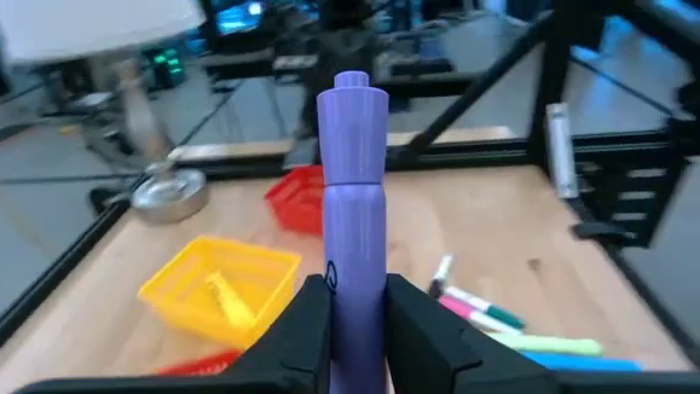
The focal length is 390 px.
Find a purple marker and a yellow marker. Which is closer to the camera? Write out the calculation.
Purple marker: pixel (354, 103), depth ≈ 9.3 cm
Yellow marker: pixel (214, 278), depth ≈ 51.3 cm
Depths: 9.3 < 51.3
Closer to the camera: purple marker
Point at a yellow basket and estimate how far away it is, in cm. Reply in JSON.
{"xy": [258, 270], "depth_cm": 48.7}
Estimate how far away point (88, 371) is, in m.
0.423
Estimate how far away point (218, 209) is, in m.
0.688
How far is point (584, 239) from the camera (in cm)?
51.5
